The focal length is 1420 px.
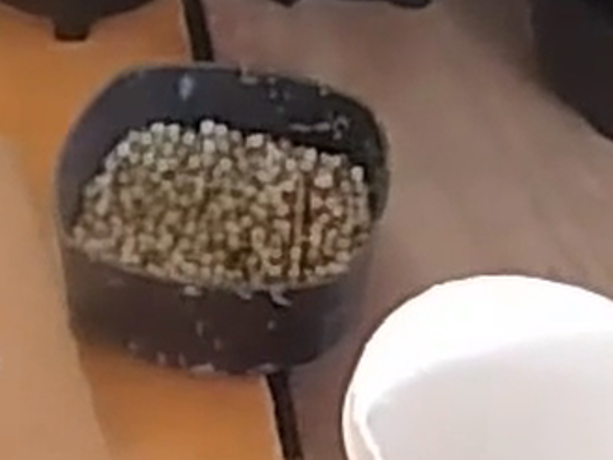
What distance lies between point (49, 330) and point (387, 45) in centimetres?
24.8

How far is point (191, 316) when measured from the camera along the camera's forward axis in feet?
1.611

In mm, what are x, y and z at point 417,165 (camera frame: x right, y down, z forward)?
(47, -27, 610)

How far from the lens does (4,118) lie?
59.5cm

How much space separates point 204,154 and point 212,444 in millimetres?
134

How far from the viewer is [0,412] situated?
0.482 meters

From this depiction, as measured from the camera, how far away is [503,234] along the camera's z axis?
59.0cm

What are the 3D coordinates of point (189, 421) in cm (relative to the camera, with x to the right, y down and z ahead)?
(-4.1, 6.7, 49.5)

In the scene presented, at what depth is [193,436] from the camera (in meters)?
0.491

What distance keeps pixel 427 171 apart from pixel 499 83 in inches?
3.13

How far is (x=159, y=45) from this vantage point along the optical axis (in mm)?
665

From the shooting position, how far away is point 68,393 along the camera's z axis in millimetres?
491

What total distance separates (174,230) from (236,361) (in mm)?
74

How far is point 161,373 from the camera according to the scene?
0.505 meters

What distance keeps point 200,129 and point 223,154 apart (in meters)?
0.014

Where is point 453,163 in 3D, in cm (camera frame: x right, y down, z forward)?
(6.2, -2.8, 61.6)

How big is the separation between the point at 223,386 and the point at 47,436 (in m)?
0.067

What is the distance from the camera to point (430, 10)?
705 mm
